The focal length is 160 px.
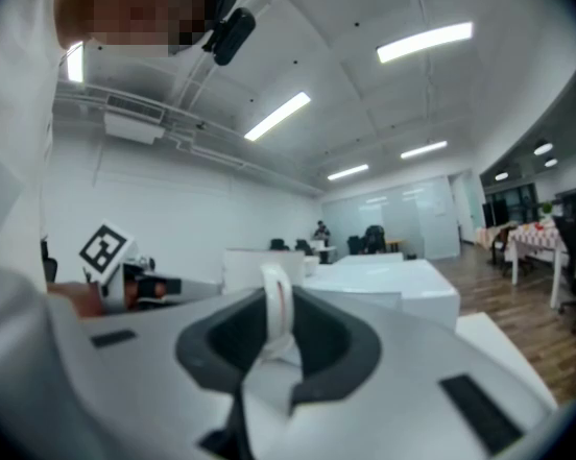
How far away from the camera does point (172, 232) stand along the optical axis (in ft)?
8.333

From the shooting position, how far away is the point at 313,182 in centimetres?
559.9

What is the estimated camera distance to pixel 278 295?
0.347 feet

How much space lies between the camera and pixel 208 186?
3.166 m

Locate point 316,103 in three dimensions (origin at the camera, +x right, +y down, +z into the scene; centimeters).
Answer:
(63.0, -258.0, 263.4)

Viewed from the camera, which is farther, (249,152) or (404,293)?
(249,152)

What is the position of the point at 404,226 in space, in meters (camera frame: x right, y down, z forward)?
(3.411, -0.021, 4.089)

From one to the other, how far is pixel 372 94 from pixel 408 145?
8.045 ft

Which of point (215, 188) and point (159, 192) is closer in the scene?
point (159, 192)

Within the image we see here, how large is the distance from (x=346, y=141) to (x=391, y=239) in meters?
3.201

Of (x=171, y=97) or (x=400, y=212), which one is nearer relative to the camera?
(x=171, y=97)

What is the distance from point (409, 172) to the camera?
13.166 feet

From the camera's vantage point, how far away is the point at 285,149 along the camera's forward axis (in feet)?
14.439

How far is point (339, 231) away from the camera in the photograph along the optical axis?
5.538 metres

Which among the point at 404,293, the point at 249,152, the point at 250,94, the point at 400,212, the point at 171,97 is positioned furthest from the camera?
the point at 400,212

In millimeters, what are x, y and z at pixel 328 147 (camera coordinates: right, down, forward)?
(1264, -2505, 4377)

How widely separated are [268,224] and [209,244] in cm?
168.6

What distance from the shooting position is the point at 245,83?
1.997 metres

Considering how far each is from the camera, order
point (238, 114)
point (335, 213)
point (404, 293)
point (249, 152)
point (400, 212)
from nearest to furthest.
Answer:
point (404, 293) → point (238, 114) → point (249, 152) → point (400, 212) → point (335, 213)

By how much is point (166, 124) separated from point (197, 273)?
2.861m

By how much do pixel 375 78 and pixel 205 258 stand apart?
15.507 ft

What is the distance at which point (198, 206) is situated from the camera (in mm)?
2977

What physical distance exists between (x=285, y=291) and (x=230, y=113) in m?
3.763
